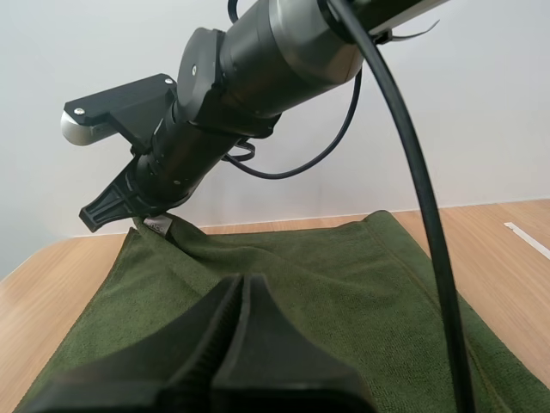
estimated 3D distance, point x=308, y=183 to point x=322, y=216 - 2.3 in.
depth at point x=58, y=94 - 16.3 in.
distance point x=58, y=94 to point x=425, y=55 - 18.0 in.
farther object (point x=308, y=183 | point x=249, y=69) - Point x=308, y=183.
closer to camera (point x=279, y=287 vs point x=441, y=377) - Point x=441, y=377.
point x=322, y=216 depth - 19.8 in.
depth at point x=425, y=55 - 15.9 in.
